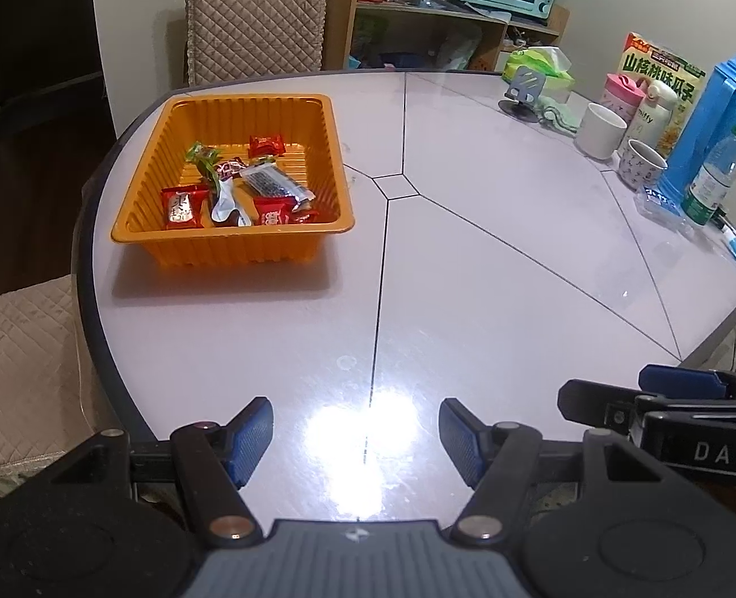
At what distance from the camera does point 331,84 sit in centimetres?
69.0

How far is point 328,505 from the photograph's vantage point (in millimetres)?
278

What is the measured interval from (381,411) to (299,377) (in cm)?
7.2

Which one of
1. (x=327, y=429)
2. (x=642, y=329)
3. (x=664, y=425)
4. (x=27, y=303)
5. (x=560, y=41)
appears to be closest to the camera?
(x=664, y=425)

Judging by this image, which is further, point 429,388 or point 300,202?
point 300,202

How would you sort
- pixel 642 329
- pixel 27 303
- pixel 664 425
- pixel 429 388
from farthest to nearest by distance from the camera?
pixel 27 303, pixel 642 329, pixel 429 388, pixel 664 425

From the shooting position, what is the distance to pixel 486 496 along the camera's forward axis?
6.8cm

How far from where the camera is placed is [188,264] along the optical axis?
0.391 meters

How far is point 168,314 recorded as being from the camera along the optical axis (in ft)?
1.167

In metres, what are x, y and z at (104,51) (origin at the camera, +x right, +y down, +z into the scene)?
(-0.902, -0.861, 1.064)

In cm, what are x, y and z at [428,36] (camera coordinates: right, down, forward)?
(25.9, -109.3, 150.7)

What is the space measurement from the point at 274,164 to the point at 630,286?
47.7cm

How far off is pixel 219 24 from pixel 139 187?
973 millimetres

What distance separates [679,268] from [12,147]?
285.1 centimetres

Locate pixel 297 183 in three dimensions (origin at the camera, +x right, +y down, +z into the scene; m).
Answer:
(-0.078, -0.127, 0.450)

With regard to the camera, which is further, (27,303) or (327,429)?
(27,303)

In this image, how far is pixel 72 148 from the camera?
165.3 cm

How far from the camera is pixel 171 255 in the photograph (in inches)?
14.59

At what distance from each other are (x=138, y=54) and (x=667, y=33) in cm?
180.3

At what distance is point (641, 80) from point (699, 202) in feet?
1.149

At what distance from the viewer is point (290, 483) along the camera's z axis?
0.284 metres

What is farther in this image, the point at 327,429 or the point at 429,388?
the point at 429,388

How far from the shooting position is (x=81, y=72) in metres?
2.045
